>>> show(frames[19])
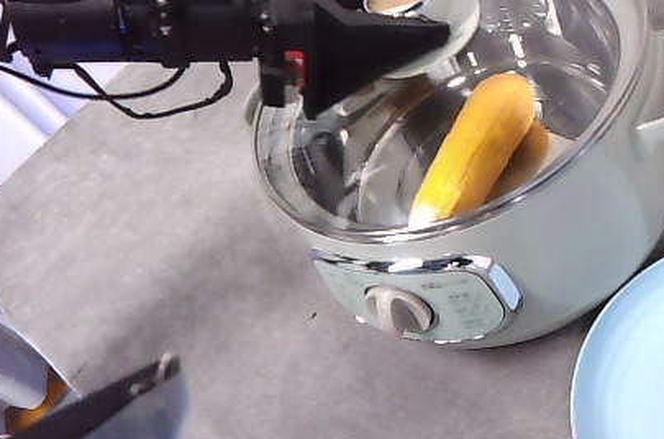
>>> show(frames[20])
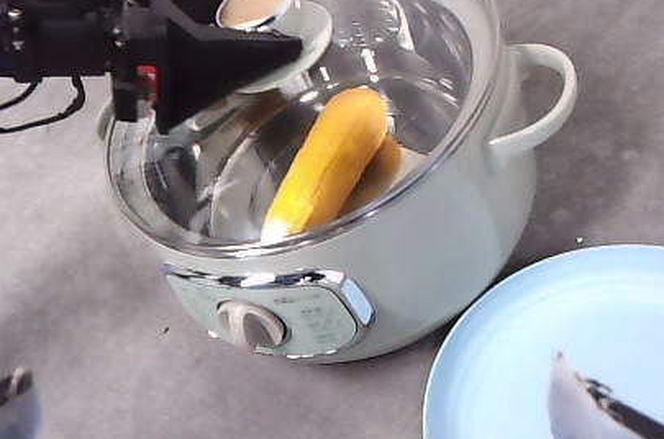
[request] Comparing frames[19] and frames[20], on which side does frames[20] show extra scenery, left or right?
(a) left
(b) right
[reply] (b) right
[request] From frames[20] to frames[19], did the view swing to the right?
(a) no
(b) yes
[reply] (a) no
